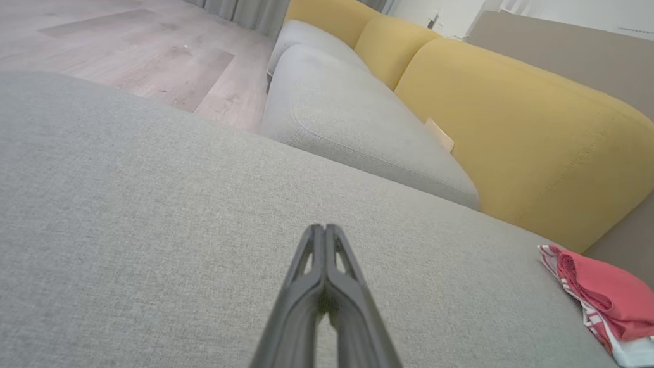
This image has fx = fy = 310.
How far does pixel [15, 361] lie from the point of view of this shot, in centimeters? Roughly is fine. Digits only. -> 13
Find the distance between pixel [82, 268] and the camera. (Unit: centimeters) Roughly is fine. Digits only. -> 18
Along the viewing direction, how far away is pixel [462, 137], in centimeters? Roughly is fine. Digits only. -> 106
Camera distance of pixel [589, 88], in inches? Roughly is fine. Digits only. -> 32
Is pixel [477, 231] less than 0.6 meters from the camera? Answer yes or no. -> Yes
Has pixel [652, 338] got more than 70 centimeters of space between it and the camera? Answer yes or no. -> No
